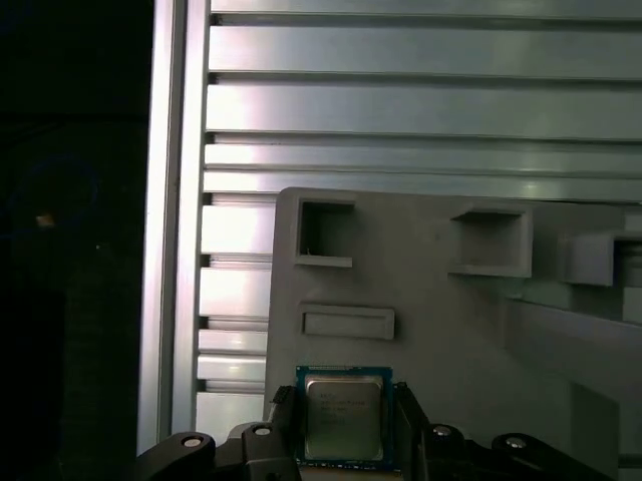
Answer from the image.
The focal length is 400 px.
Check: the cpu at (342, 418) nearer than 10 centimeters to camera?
No
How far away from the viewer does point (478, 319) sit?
Approx. 24.3 centimeters
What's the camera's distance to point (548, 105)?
Approx. 25.5 centimeters
